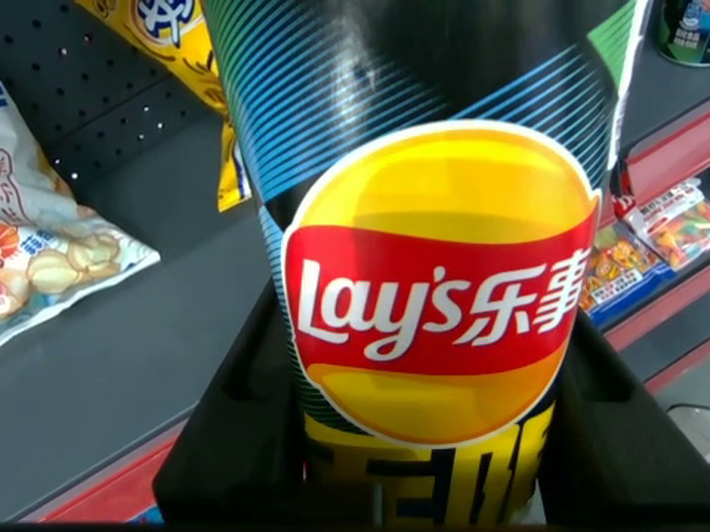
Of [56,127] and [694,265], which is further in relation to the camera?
[694,265]

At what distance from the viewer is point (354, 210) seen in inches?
1.98

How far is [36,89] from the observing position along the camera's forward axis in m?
0.41

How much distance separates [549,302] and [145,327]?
1.183ft

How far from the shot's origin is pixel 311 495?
2.39 inches

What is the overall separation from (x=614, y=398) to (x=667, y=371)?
3.543 feet

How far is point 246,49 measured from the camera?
0.05 m

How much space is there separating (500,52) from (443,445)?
1.88 inches

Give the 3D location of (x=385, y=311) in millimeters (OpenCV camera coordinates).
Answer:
(4, 5, 55)

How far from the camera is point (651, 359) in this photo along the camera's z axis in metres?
0.96

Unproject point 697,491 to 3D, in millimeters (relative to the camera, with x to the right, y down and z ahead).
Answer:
(41, 27, 55)

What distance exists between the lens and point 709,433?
0.89 m

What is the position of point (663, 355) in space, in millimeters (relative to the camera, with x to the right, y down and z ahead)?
(631, 183, 957)

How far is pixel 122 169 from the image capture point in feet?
1.57

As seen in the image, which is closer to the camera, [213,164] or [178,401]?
[178,401]

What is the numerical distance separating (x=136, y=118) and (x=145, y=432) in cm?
29.2

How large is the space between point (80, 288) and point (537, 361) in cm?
39.4

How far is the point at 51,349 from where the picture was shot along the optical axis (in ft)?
1.26

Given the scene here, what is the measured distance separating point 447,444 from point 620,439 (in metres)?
0.02

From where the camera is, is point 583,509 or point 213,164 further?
point 213,164

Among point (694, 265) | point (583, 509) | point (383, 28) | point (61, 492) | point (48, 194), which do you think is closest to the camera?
point (383, 28)

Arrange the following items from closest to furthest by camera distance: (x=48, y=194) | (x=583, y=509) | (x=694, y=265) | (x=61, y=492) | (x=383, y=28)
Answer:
(x=383, y=28)
(x=583, y=509)
(x=61, y=492)
(x=48, y=194)
(x=694, y=265)

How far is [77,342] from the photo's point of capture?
380 mm
